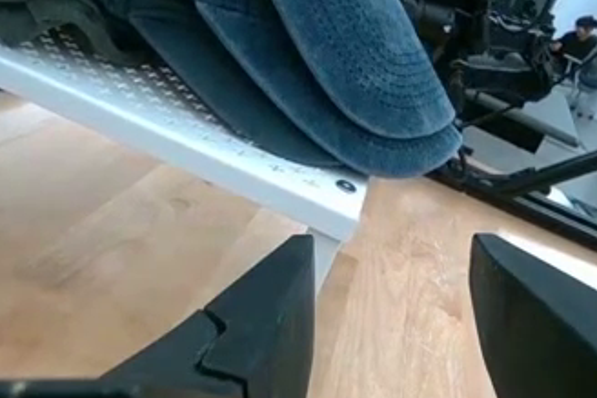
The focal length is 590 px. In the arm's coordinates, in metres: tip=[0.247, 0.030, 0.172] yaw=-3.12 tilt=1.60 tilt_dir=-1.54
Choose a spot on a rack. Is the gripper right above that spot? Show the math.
Rack: pixel (131, 100)
Going straight down, the gripper lands: below the picture
Error right in the picture ≈ -0.088 m
Error up in the picture ≈ 0.143 m
Picture right, in the arm's axes = (cos(yaw), sin(yaw)) = (cos(-3.12), sin(-3.12)) = (-1.000, -0.022)
Picture up, in the arm's axes = (-sin(yaw), cos(yaw)) = (0.022, -1.000)
Move = error right × picture right + error up × picture up = -0.088 × (-1.000, -0.022) + 0.143 × (0.022, -1.000) = (0.091, -0.141) m
Goal = tip + move = (0.247, 0.030) + (0.091, -0.141) = (0.338, -0.111) m
Distance to move = √(0.091² + (-0.141)²) = 0.168 m
Lined up (within 0.02 m)? 0.168 ≥ 0.02, so no
